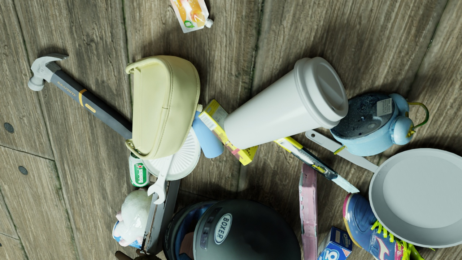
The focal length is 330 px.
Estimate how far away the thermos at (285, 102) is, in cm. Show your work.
Opposite edges: (236, 147), (334, 69)
Actual size parallel to the image plane ≈ 23.8 cm
Size in pixels = √((334 − 236)² + (147 − 69)²) = 125 px
Distance = focal length × actual size ÷ size in pixels = 330 × 23.8 ÷ 125 = 62.8 cm
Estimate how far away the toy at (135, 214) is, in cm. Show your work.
Opposite edges: (139, 188), (125, 246)
Actual size parallel to the image plane ≈ 16.7 cm
Size in pixels = √((139 − 125)² + (246 − 188)²) = 60 px
Distance = focal length × actual size ÷ size in pixels = 330 × 16.7 ÷ 60 = 91.8 cm
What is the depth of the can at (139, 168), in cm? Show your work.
Opposite edges: (132, 152), (135, 186)
Actual size parallel to the image plane ≈ 9.0 cm
Size in pixels = √((135 − 132)² + (186 − 152)²) = 34 px
Distance = focal length × actual size ÷ size in pixels = 330 × 9.0 ÷ 34 = 87.4 cm
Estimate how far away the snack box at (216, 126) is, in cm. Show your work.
Opposite edges: (205, 106), (252, 159)
Actual size parallel to the image plane ≈ 15.3 cm
Size in pixels = √((252 − 205)² + (159 − 106)²) = 71 px
Distance = focal length × actual size ÷ size in pixels = 330 × 15.3 ÷ 71 = 71.1 cm
